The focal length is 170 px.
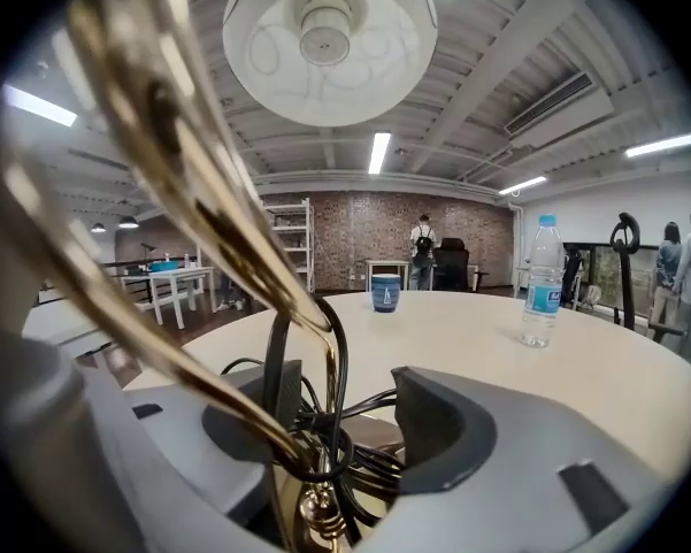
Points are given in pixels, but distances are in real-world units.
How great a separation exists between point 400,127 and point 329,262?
3.11 m

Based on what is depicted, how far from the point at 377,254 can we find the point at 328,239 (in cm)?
123.0

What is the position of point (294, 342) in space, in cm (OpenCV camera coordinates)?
(-9.5, 12.3, 30.8)

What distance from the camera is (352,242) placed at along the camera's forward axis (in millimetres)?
4050

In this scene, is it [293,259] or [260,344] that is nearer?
[260,344]

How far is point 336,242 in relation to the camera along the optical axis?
404.6cm

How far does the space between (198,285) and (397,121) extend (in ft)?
19.58

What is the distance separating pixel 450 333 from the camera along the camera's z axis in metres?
0.32

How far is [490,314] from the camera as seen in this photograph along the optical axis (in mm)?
391

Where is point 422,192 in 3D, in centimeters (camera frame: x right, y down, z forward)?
(191.3, -209.9, 387.3)

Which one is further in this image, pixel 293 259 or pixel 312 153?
pixel 293 259

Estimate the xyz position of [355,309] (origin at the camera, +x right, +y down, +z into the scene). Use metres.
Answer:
(0.029, 0.094, 0.482)

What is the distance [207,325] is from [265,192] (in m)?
3.27

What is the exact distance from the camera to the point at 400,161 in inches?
132.87

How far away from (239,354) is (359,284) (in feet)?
13.06

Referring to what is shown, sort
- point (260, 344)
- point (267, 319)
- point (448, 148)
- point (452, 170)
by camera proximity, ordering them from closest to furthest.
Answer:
point (260, 344)
point (267, 319)
point (448, 148)
point (452, 170)

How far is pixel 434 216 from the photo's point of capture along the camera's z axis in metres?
4.00

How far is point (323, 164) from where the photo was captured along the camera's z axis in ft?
11.80

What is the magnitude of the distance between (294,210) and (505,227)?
236.77 inches

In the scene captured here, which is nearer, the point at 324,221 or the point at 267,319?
the point at 267,319

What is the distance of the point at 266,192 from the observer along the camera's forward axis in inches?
150.70

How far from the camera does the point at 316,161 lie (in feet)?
11.30

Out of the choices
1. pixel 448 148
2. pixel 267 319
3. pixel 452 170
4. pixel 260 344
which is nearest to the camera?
pixel 260 344
